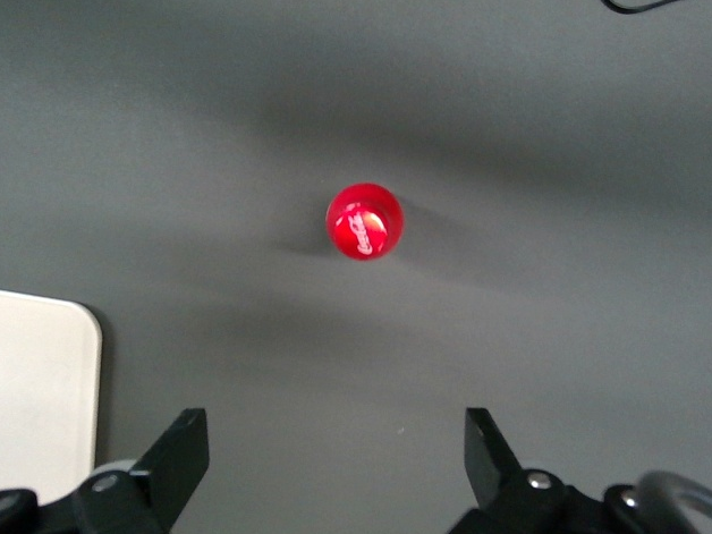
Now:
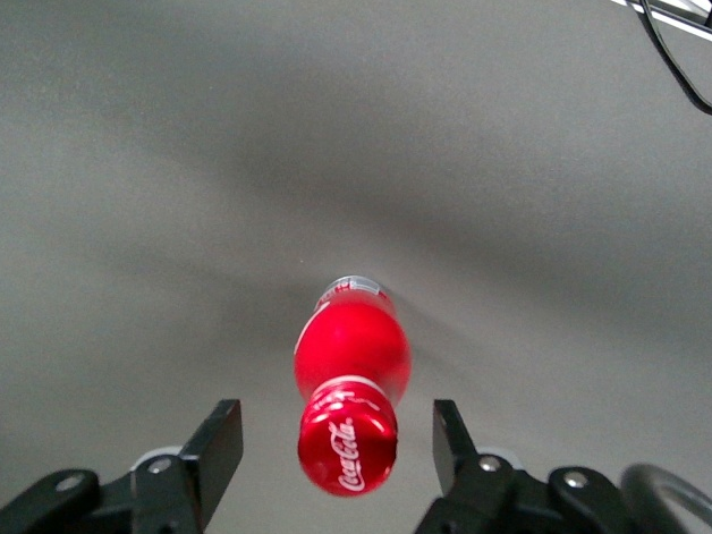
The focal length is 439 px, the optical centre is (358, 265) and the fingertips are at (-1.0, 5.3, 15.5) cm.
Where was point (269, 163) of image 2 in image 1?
[285, 110]
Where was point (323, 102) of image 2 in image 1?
[319, 57]
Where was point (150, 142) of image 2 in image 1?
[187, 107]
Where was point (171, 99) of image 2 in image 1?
[199, 72]
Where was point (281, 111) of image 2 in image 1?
[288, 69]
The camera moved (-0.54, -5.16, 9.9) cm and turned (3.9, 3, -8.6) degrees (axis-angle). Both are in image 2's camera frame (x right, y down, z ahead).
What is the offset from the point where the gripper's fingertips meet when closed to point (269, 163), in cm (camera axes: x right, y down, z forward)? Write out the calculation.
Match in image 1: (285, 110)
Lens distortion: small
With the camera's turn undone = (285, 110) rotated by (-3.9, -3, 8.6) degrees = (285, 131)
Parallax in y = 131 - 163 = -32 px
Pixels from centre = 131 - 265 = -134 px
Depth = (focal length * move down - pixels from centre * move ahead) / parallax = (439 * (-5.16) - (-134) * 9.9) / (-32) = (-2265.24 - (-1326.6)) / (-32) = -938.64 / (-32) = 29.3 cm
Right of the camera = (x - centre x) * depth / focal length = (269 - 358) * 29.3 / 439 = -5.9 cm
Down from the camera = (y - centre y) * depth / focal length = (163 - 265) * 29.3 / 439 = -6.8 cm
From the fingertips = (right, down, depth) - fingertips = (-5.9, -6.8, 29.3) - (-1.0, 5.3, 15.5) = (-4.9, -12.1, 13.8) cm
Between the fingers? no
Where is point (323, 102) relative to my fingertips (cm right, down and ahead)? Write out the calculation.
Match in image 1: (319, 57)
Lens distortion: small, but the parallax is too slight for a reliable depth
Depth ~ 28.6 cm
Right of the camera = (x - centre x) * depth / focal length = (323 - 358) * 28.6 / 439 = -2.3 cm
Down from the camera = (y - centre y) * depth / focal length = (102 - 265) * 28.6 / 439 = -10.6 cm
From the fingertips = (right, down, depth) - fingertips = (-2.3, -10.6, 28.6) - (-1.0, 5.3, 15.5) = (-1.3, -15.9, 13.1) cm
Between the fingers? no
